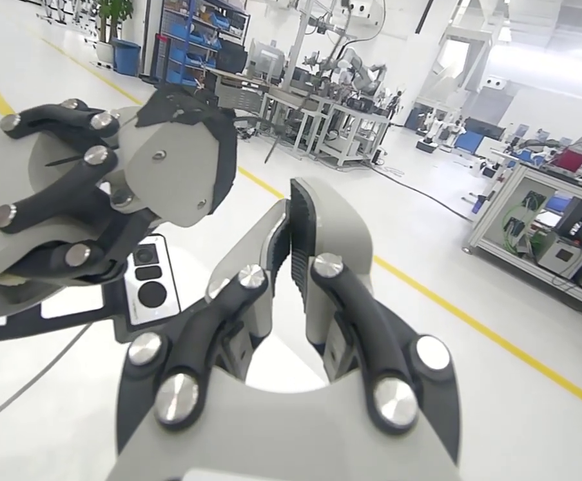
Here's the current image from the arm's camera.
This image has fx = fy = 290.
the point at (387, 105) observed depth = 4044 mm
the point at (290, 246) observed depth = 117 mm
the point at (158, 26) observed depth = 3884 mm
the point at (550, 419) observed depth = 1506 mm
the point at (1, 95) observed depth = 2322 mm
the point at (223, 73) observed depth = 3416 mm
